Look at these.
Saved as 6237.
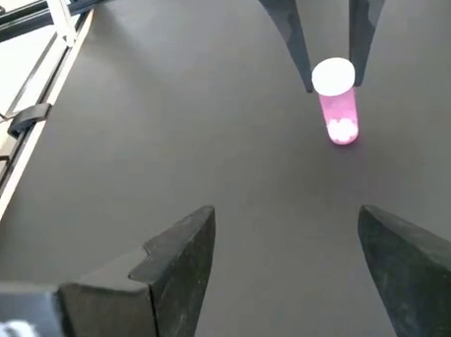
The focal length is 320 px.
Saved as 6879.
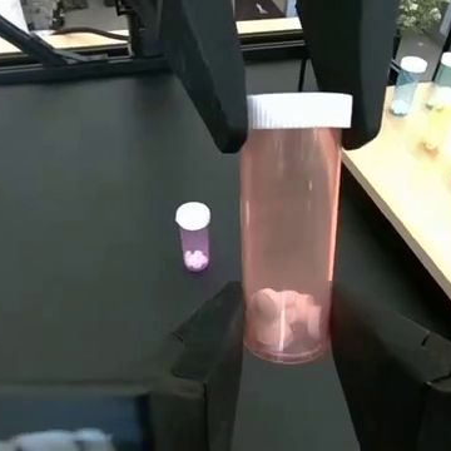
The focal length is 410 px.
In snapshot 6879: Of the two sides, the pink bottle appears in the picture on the right.
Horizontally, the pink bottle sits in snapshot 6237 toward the right.
